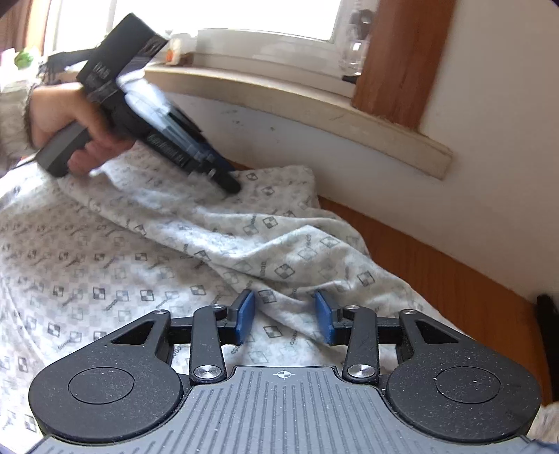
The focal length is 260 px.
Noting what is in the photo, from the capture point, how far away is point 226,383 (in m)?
0.052

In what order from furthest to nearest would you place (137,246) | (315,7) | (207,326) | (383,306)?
(315,7) > (137,246) > (383,306) > (207,326)

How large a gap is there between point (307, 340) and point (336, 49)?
362 millimetres

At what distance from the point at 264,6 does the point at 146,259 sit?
1.430 ft

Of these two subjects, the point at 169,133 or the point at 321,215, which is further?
the point at 321,215

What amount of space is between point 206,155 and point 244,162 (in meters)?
0.124

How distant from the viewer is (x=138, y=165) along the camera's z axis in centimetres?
25.6

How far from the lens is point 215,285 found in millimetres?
148

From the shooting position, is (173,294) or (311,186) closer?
(173,294)

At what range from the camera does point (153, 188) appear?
0.740 feet

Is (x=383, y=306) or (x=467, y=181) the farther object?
(x=467, y=181)

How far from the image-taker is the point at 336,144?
27.0cm

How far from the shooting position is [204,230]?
7.14 inches

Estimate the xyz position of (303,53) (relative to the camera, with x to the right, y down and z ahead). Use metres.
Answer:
(0.026, -0.258, 0.319)

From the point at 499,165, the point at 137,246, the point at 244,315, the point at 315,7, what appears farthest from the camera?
the point at 315,7

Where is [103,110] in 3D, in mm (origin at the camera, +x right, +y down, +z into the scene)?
(-152, -98, 160)

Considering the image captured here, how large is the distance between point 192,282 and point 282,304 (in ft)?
0.210

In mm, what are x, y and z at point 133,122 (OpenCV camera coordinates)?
(-111, -77, 155)

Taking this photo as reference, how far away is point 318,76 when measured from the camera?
33.0 centimetres

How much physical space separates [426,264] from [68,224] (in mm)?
356

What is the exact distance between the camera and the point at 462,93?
0.606ft

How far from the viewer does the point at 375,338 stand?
72 mm

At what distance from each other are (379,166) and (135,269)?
24.9 cm
